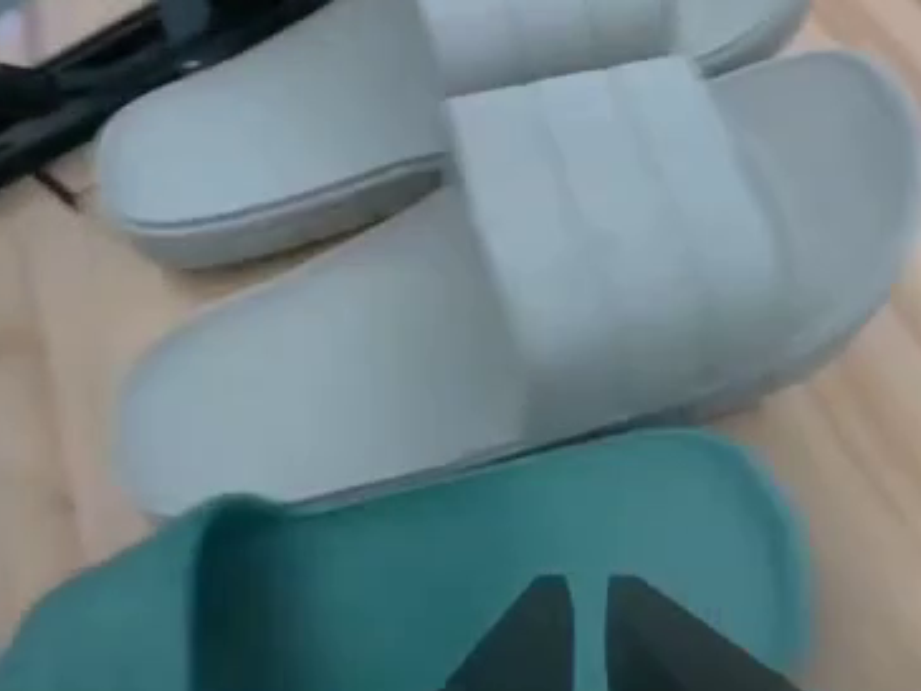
### i wonder if the wide ribbed strap at column 623, row 226 is wider than 3.9 cm
Write 1 for yes and 0 for no.
1

### Find the distance between the wide ribbed strap at column 623, row 226 and the camera. (in cm) Leave out the unit.
20.3

